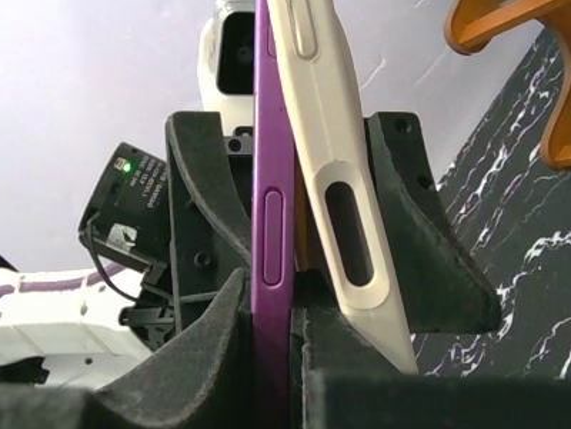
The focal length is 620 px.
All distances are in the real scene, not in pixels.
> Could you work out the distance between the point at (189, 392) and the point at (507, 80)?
776 mm
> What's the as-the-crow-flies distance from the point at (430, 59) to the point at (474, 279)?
597 mm
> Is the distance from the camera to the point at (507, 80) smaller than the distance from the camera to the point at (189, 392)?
No
